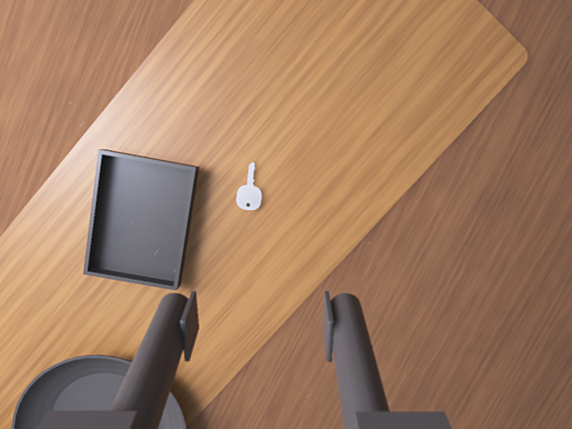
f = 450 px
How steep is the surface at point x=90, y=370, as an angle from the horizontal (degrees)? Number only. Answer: 23
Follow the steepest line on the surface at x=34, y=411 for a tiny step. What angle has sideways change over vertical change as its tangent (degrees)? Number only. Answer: 59
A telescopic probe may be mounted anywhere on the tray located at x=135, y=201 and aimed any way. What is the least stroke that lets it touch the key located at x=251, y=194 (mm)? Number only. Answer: 39
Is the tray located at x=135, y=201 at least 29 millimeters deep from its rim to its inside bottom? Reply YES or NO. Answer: NO
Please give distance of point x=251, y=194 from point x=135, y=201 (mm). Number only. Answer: 110
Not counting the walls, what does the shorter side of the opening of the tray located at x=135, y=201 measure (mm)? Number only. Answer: 81
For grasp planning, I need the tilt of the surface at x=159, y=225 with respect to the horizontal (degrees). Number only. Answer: 0
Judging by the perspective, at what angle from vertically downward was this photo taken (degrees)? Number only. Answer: 8
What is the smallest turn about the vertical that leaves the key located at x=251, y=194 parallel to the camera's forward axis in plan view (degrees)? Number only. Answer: 11
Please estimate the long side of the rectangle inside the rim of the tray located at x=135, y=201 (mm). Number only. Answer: 110
